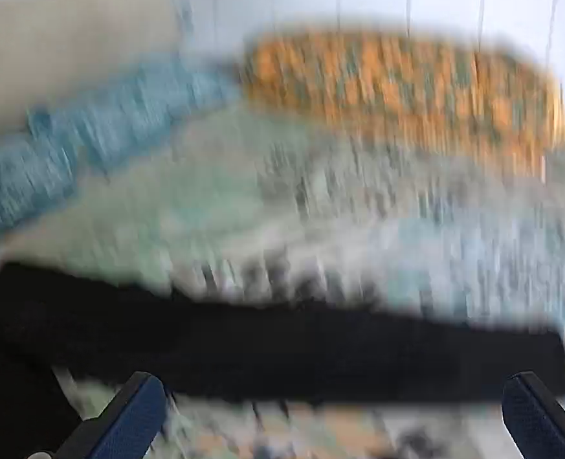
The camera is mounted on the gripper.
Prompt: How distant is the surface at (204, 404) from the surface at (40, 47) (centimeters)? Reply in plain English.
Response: The distance from the surface at (40, 47) to the surface at (204, 404) is 122.6 cm.

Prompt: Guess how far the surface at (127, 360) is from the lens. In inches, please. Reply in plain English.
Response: From the viewpoint of this photo, the surface at (127, 360) is 16.1 in away.

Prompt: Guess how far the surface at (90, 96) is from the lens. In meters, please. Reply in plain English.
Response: Looking through the camera, the surface at (90, 96) is about 1.164 m away.

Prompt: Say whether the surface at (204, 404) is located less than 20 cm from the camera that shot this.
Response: No.

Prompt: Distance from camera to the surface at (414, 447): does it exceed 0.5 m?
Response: No.

